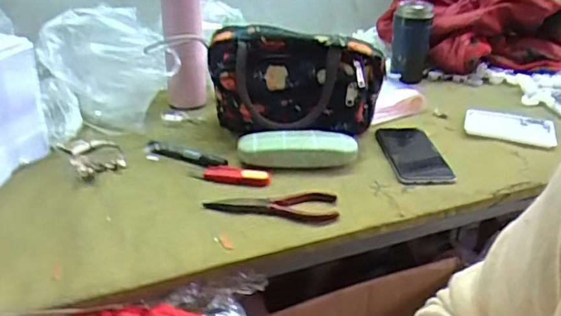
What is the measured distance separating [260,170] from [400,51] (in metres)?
0.498

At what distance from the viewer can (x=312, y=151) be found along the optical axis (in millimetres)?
680

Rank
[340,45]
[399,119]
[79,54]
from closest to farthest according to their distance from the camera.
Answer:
[340,45], [79,54], [399,119]

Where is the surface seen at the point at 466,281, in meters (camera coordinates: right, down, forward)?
(0.138, 0.091, 0.384)

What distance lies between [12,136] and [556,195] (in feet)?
2.104

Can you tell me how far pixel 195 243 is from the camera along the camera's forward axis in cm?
54.7

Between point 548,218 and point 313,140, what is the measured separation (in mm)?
416

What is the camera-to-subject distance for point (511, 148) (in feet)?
2.536

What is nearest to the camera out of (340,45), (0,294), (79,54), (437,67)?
(0,294)

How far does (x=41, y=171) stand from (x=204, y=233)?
0.278m

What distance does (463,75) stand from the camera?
107.7cm

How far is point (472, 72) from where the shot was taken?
3.485 feet

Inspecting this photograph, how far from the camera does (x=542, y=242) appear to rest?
0.296m

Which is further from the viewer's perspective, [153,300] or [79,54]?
[79,54]

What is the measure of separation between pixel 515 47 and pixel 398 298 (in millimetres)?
589

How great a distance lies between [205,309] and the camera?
515 mm

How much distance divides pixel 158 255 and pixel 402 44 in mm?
700

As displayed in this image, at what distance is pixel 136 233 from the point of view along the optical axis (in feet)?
1.857

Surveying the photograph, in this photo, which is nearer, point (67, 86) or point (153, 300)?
point (153, 300)

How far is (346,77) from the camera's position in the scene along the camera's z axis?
0.739 metres

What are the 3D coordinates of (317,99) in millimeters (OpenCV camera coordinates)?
(53, -84, 746)

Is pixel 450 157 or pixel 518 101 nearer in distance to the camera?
pixel 450 157

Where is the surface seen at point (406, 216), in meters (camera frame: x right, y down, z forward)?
(0.146, 0.068, 0.603)
